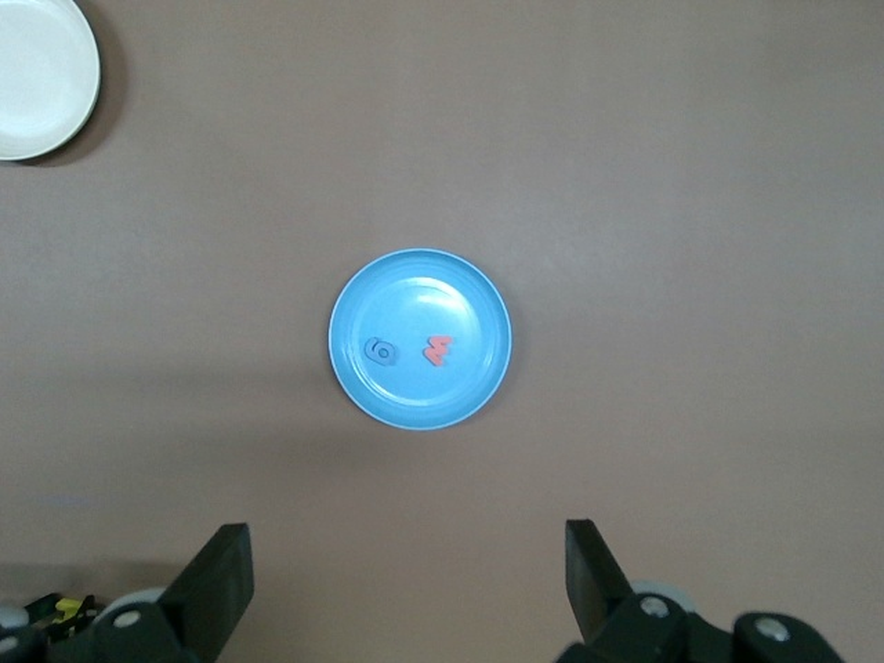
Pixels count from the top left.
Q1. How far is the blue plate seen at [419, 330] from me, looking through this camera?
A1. Maybe 593mm.

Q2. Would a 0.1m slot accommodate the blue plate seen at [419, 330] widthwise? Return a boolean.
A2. false

